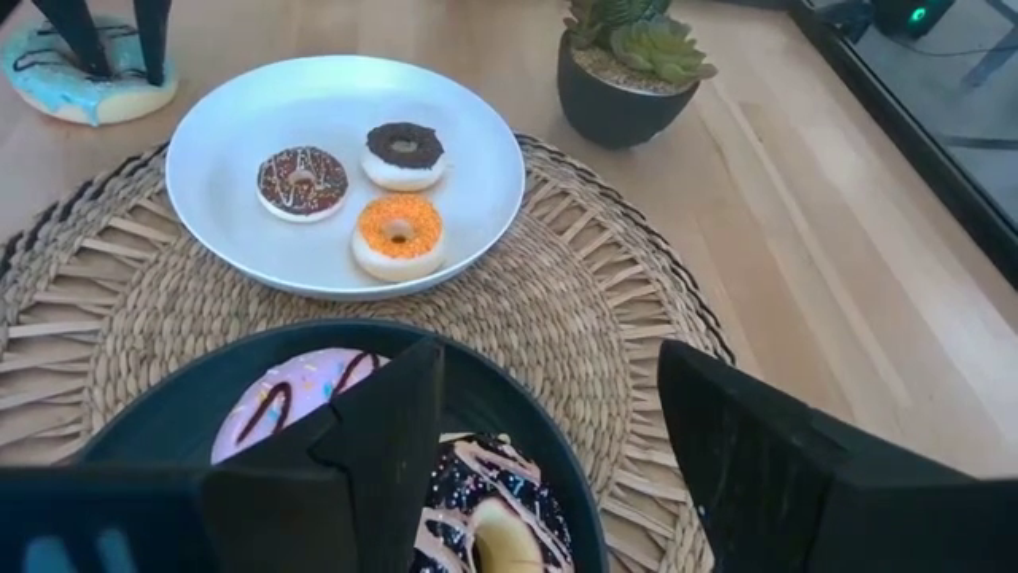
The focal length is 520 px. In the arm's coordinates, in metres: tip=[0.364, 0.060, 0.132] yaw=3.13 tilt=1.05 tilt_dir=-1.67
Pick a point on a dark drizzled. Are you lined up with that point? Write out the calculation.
Dark drizzled: at (495, 502)
Where the gripper would land if lowered straight down: (504, 498)
Offset right in the picture ≈ -0.003 m
Offset up in the picture ≈ -0.001 m
Picture right, in the arm's axes = (cos(yaw), sin(yaw)) = (cos(3.13), sin(3.13)) = (-1.000, 0.012)
Picture up, in the arm's axes = (-sin(yaw), cos(yaw)) = (-0.012, -1.000)
Move = offset right * picture right + offset up * picture up = -0.003 * (-1.000, 0.012) + (-0.001) * (-0.012, -1.000) = (0.003, 0.001) m
Target = tip + move = (0.364, 0.060) + (0.003, 0.001) = (0.367, 0.061) m
Length of the move = sqrt(0.003^2 + 0.001^2) = 0.003 m
Lined up (within 0.02 m)? 0.003 < 0.02, so yes
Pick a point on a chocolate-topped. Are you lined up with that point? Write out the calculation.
Chocolate-topped: at (401, 152)
Where the gripper would land if lowered straight down: (504, 498)
Offset right in the picture ≈ -0.062 m
Offset up in the picture ≈ 0.197 m
Picture right, in the arm's axes = (cos(yaw), sin(yaw)) = (cos(3.13), sin(3.13)) = (-1.000, 0.012)
Picture up, in the arm's axes = (-sin(yaw), cos(yaw)) = (-0.012, -1.000)
Move = offset right * picture right + offset up * picture up = -0.062 * (-1.000, 0.012) + 0.197 * (-0.012, -1.000) = (0.060, -0.198) m
Target = tip + move = (0.364, 0.060) + (0.060, -0.198) = (0.424, -0.138) m
Length of the move = sqrt(0.060^2 + (-0.198)^2) = 0.207 m
Lined up (within 0.02 m)? 0.207 >= 0.02, so no
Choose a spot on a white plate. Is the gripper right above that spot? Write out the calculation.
White plate: at (225, 209)
Where the gripper would land if lowered straight down: (504, 498)
Offset right in the picture ≈ -0.148 m
Offset up in the picture ≈ 0.148 m
Picture right, in the arm's axes = (cos(yaw), sin(yaw)) = (cos(3.13), sin(3.13)) = (-1.000, 0.012)
Picture up, in the arm's axes = (-sin(yaw), cos(yaw)) = (-0.012, -1.000)
Move = offset right * picture right + offset up * picture up = -0.148 * (-1.000, 0.012) + 0.148 * (-0.012, -1.000) = (0.146, -0.150) m
Target = tip + move = (0.364, 0.060) + (0.146, -0.150) = (0.510, -0.090) m
Length of the move = sqrt(0.146^2 + (-0.150)^2) = 0.209 m
Lined up (within 0.02 m)? 0.209 >= 0.02, so no
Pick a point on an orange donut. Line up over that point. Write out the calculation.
Orange donut: at (400, 233)
Where the gripper would land if lowered straight down: (504, 498)
Offset right in the picture ≈ -0.055 m
Offset up in the picture ≈ 0.139 m
Picture right, in the arm's axes = (cos(yaw), sin(yaw)) = (cos(3.13), sin(3.13)) = (-1.000, 0.012)
Picture up, in the arm's axes = (-sin(yaw), cos(yaw)) = (-0.012, -1.000)
Move = offset right * picture right + offset up * picture up = -0.055 * (-1.000, 0.012) + 0.139 * (-0.012, -1.000) = (0.053, -0.140) m
Target = tip + move = (0.364, 0.060) + (0.053, -0.140) = (0.417, -0.080) m
Length of the move = sqrt(0.053^2 + (-0.140)^2) = 0.150 m
Lined up before moving (within 0.02 m)? 0.150 >= 0.02, so no
